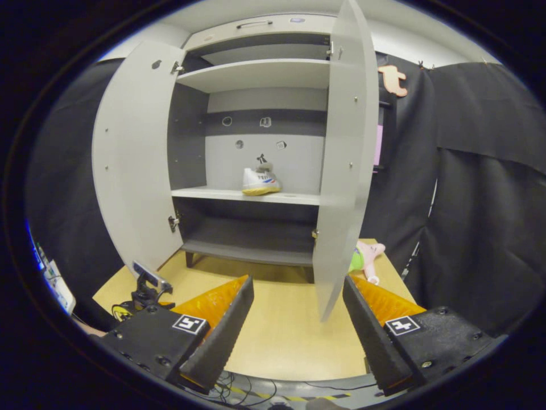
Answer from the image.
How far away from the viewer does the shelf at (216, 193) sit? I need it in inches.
20 in
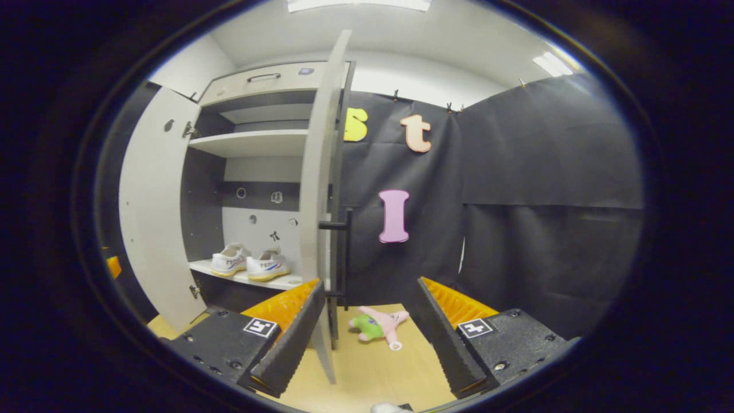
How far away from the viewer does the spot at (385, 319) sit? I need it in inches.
25 in
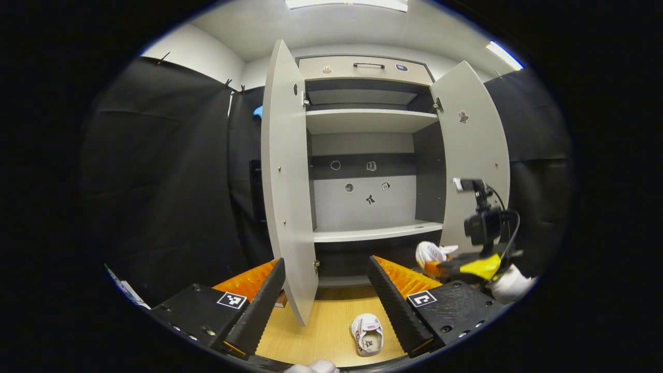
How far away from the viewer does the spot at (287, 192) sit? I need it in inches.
11 in
